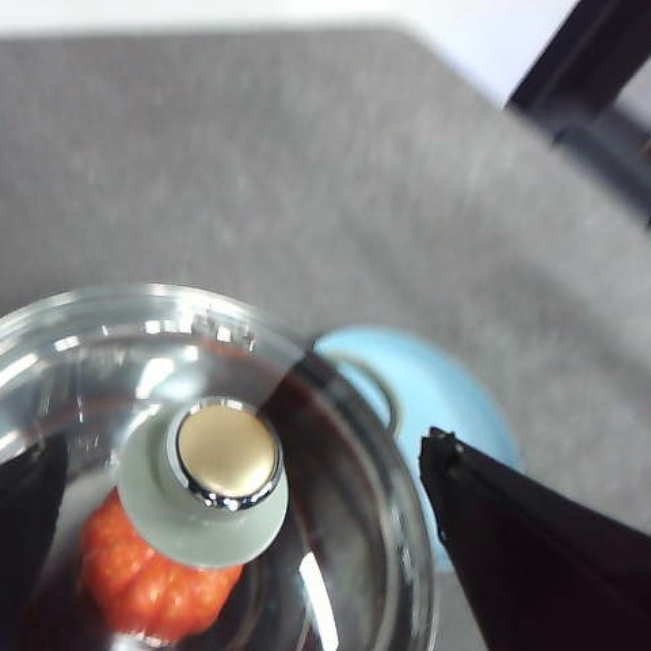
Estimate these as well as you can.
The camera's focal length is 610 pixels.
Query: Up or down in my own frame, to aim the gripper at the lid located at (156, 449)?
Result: down
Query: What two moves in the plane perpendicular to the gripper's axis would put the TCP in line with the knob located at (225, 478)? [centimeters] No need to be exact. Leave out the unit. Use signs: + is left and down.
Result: (+1, +6)
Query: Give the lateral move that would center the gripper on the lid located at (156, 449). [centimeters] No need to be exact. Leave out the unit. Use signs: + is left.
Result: +3
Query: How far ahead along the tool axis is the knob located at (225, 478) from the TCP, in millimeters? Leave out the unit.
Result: 73
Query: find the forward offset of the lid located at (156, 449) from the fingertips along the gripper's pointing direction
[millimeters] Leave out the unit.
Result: 87
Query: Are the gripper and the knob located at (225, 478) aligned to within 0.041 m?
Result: No
